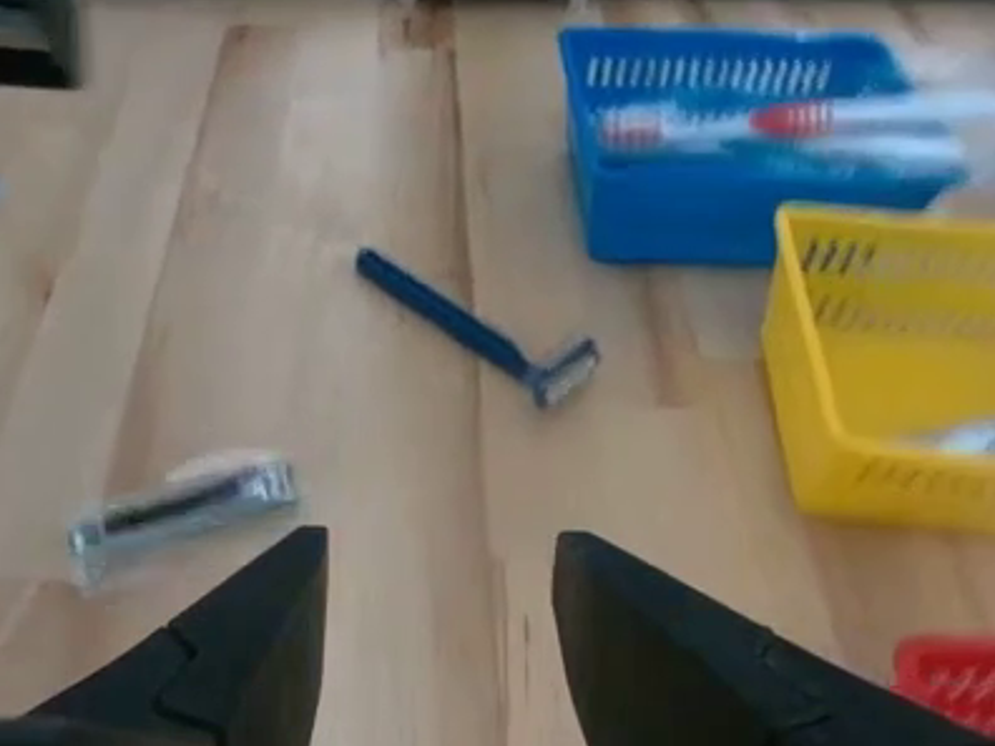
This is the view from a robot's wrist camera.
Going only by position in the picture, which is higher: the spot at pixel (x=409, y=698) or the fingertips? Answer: The fingertips.
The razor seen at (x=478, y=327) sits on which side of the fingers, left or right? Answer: Right.
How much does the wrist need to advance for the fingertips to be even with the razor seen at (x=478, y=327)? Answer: 9.0 in.
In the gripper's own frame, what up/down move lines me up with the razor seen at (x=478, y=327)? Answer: 1.0 in down.
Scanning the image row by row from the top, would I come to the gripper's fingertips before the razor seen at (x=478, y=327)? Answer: No.
